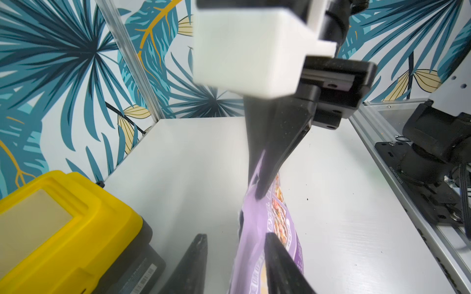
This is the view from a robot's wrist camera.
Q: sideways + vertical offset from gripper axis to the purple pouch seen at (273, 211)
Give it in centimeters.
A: 3.6 cm right and 3.3 cm down.
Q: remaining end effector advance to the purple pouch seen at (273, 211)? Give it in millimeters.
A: About 49 mm.
